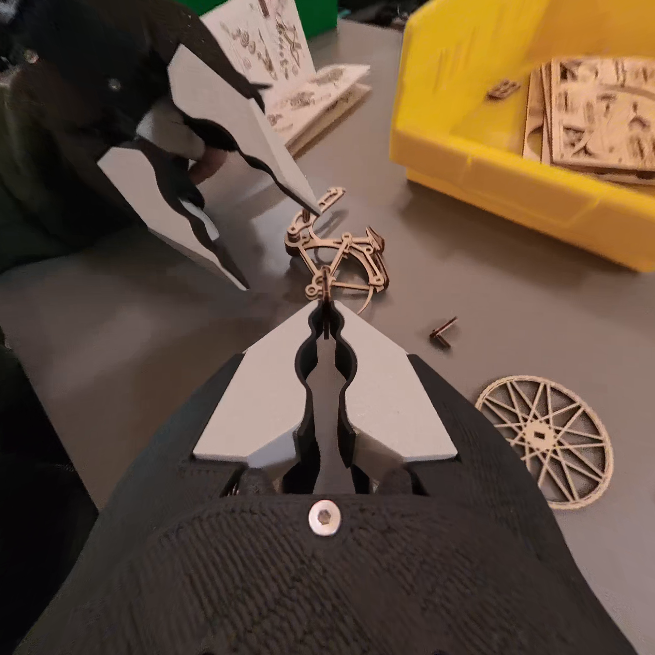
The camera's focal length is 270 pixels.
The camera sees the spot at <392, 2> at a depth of 44.0 centimetres.
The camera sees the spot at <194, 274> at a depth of 23.1 centimetres.
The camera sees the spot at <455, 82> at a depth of 23.0 centimetres.
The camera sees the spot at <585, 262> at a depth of 19.4 centimetres.
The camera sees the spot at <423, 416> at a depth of 7.4 centimetres.
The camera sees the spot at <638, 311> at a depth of 17.4 centimetres.
